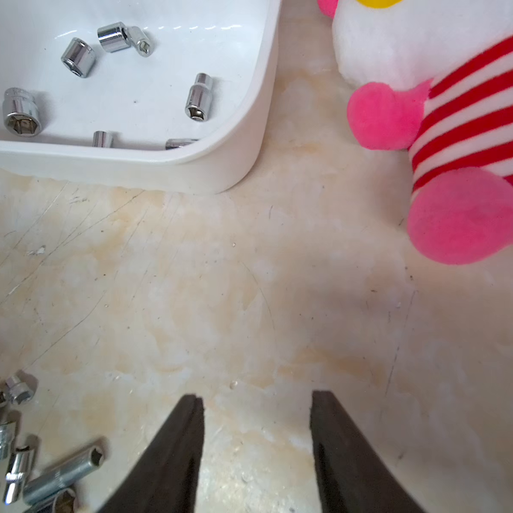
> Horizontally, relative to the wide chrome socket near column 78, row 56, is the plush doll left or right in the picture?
Right.
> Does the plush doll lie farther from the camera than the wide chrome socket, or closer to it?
Closer.
